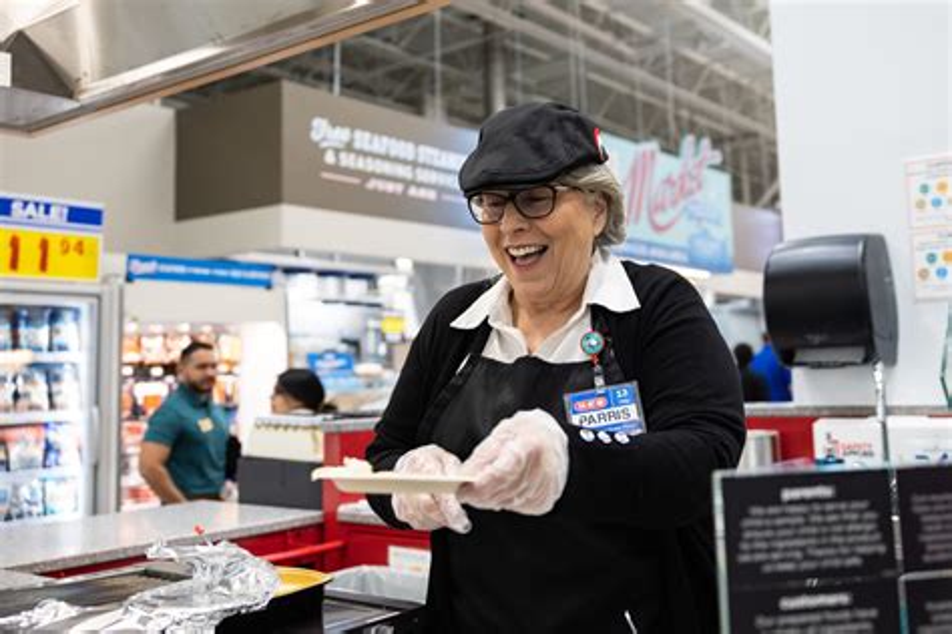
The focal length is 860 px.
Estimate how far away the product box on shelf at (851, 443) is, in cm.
287.9
